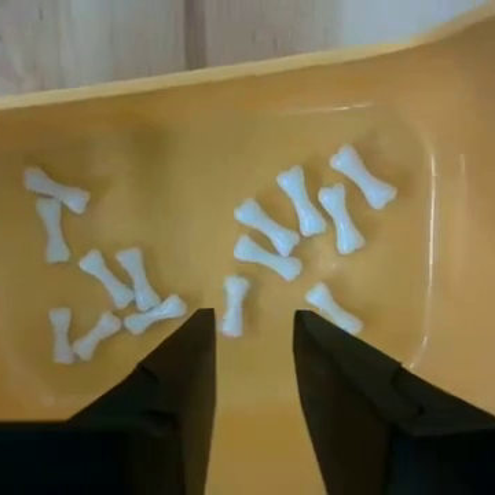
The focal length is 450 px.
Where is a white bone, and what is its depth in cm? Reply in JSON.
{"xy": [347, 162], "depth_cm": 15.1}
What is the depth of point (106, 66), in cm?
15.2
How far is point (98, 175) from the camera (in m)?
0.16
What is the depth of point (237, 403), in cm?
18.5
